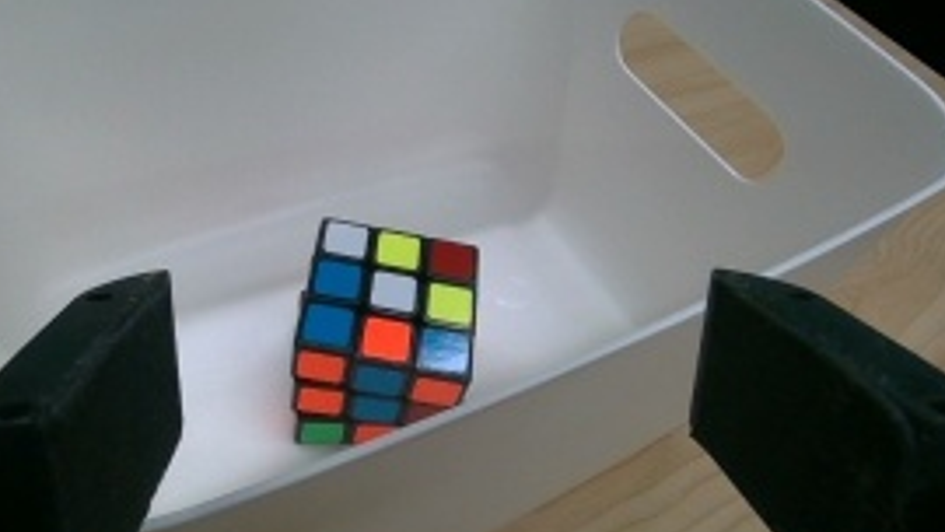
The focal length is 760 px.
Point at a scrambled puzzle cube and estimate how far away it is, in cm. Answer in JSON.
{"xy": [386, 320], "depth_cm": 24.2}
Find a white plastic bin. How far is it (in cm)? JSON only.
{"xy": [145, 75], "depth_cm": 25.8}
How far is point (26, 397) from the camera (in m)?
0.069
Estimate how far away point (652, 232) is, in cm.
30.9
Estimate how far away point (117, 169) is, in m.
0.280
